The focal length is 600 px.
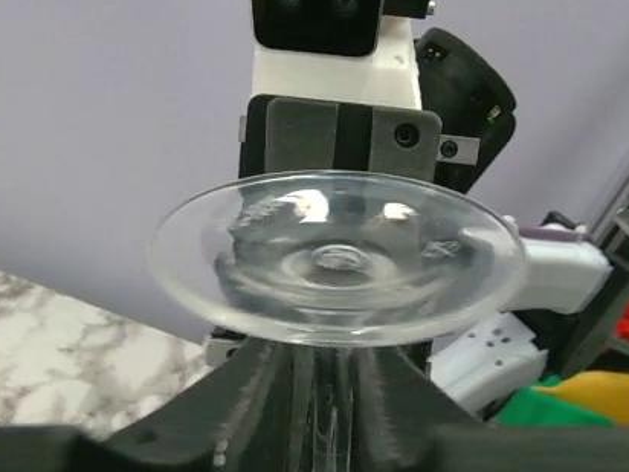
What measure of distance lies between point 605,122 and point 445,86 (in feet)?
1.510

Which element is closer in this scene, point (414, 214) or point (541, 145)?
point (414, 214)

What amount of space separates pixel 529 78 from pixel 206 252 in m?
0.597

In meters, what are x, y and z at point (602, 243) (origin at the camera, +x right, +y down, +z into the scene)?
(0.325, 0.009, 0.655)

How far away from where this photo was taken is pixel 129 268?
0.747 m

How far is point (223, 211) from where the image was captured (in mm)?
121

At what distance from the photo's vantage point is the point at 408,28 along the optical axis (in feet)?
0.687

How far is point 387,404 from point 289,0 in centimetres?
14.3

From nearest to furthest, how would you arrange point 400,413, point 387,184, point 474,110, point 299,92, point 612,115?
point 400,413 → point 387,184 → point 299,92 → point 474,110 → point 612,115

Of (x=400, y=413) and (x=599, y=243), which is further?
(x=599, y=243)

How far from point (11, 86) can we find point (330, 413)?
2.143ft

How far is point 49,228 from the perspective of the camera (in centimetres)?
72.9

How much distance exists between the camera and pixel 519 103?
0.635m

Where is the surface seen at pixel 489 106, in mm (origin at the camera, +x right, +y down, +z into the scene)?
(78, -58, 265)

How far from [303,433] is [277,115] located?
98 millimetres

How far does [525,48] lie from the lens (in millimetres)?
611

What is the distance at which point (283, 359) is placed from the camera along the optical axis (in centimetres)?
11.2

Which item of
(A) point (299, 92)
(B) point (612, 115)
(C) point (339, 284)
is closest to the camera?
(C) point (339, 284)

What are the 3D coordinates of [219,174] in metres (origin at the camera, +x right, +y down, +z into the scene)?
(-0.107, -0.069, 0.687)

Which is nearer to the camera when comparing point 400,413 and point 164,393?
point 400,413

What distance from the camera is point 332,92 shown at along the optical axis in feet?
0.671

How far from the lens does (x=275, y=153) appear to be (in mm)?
186

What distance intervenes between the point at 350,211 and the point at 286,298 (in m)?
0.033
